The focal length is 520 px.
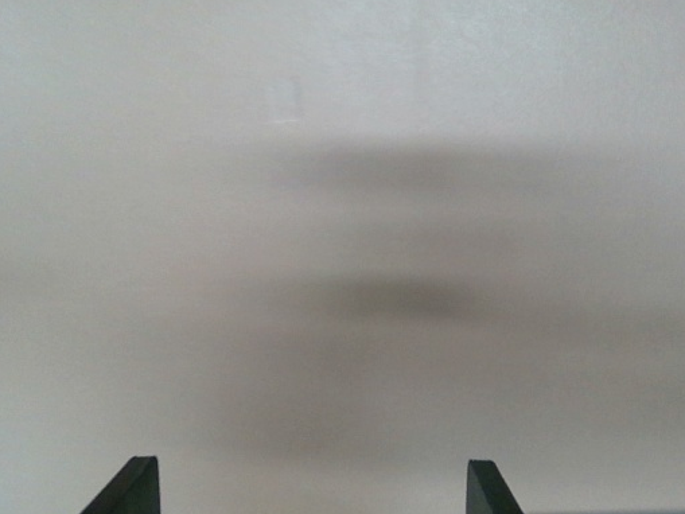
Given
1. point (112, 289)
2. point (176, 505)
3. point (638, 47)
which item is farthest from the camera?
point (176, 505)

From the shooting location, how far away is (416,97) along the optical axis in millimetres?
363

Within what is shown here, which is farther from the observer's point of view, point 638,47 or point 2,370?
point 2,370

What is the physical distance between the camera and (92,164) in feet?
1.360

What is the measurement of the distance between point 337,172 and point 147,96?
152mm

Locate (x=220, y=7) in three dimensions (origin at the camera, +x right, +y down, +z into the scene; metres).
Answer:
(-0.084, -0.172, 0.364)

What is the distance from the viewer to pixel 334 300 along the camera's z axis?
420mm

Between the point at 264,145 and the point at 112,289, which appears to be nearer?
the point at 264,145

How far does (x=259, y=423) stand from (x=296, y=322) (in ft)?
0.359

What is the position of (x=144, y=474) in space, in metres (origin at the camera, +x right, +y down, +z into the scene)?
(-0.053, 0.058, 0.138)

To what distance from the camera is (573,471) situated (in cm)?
43.6

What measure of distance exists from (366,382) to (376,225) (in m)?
0.137

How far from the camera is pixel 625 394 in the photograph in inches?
16.06

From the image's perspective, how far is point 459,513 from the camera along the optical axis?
466 millimetres

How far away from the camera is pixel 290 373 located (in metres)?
0.446

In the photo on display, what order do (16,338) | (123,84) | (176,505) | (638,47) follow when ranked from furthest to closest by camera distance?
(176,505), (16,338), (123,84), (638,47)

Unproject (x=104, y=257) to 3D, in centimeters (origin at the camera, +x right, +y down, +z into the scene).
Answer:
(-20.0, 0.1, 43.8)

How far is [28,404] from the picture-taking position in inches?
19.68

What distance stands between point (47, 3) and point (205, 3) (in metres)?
0.119

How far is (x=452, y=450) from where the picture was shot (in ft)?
1.466

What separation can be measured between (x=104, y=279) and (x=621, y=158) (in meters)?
0.413

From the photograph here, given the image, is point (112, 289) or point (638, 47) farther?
point (112, 289)

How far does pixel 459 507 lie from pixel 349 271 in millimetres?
246
